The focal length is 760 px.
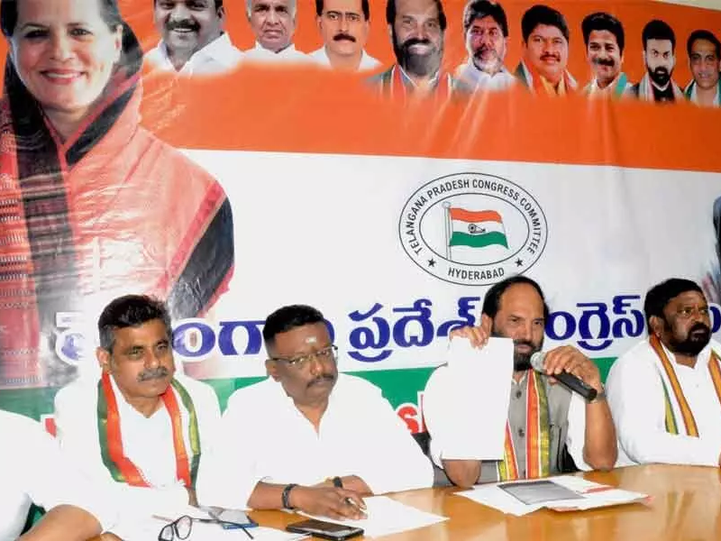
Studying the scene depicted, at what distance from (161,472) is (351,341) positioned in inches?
44.6

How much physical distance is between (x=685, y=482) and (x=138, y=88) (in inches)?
108

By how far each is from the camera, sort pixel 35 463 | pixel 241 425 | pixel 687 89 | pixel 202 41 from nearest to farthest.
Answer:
pixel 35 463, pixel 241 425, pixel 202 41, pixel 687 89

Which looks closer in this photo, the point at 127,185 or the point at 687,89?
the point at 127,185

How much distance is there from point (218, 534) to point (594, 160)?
2.97 meters

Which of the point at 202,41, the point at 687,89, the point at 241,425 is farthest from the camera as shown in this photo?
the point at 687,89

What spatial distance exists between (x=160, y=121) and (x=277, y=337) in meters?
1.19

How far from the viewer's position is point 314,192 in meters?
3.67

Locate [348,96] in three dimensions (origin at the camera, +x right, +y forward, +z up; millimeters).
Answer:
(-60, 3714, 850)

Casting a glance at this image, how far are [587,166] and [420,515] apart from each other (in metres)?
2.51

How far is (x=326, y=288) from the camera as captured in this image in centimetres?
368

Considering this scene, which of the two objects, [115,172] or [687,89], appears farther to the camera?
[687,89]

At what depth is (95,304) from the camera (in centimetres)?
337

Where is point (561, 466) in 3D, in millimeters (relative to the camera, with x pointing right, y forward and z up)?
(819, 3123, -798)

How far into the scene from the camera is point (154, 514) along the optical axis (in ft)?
7.67

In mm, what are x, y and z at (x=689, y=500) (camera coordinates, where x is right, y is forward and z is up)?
(1047, 2457, -734)

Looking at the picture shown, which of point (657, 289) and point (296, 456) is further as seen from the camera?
point (657, 289)

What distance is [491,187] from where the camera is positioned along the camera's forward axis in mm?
3987

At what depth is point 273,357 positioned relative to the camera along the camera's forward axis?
299cm

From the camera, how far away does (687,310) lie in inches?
141

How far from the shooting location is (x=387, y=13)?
381 centimetres

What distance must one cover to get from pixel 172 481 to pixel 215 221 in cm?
118

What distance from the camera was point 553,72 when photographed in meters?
4.12
